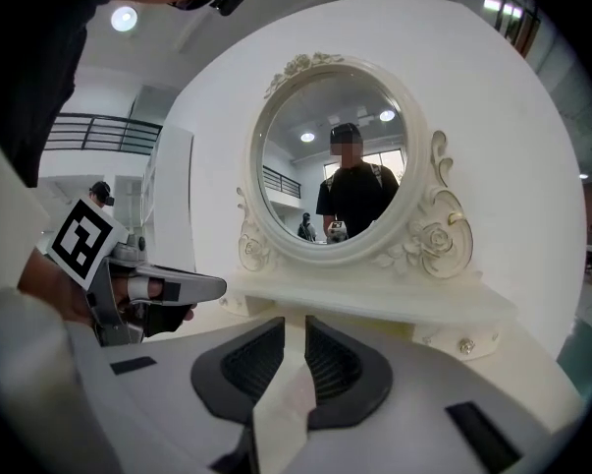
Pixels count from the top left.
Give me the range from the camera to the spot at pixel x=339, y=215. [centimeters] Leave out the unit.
36.9

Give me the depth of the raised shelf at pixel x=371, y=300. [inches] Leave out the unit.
9.5

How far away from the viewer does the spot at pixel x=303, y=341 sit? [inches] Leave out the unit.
10.3

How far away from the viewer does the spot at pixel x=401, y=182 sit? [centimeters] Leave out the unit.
27.0

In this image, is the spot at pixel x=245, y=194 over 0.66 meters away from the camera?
No

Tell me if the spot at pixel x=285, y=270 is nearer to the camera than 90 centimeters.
Yes

